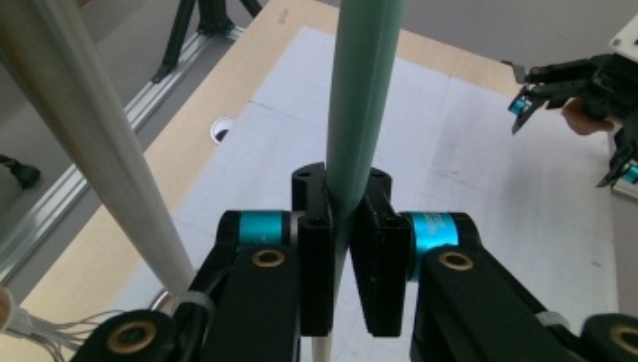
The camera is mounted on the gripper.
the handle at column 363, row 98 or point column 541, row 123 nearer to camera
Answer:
handle at column 363, row 98
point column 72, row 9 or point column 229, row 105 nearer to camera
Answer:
point column 72, row 9
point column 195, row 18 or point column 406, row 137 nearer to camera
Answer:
point column 406, row 137
